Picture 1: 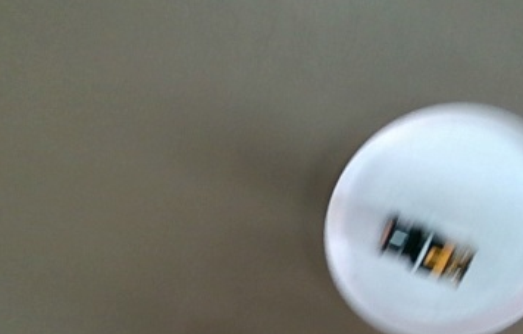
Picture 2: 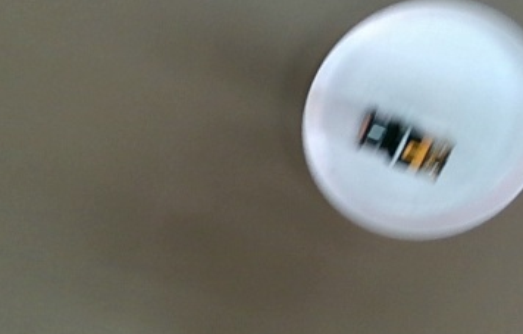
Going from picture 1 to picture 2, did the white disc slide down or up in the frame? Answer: up
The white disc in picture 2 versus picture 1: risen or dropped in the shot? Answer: risen
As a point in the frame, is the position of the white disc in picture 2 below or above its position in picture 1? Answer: above
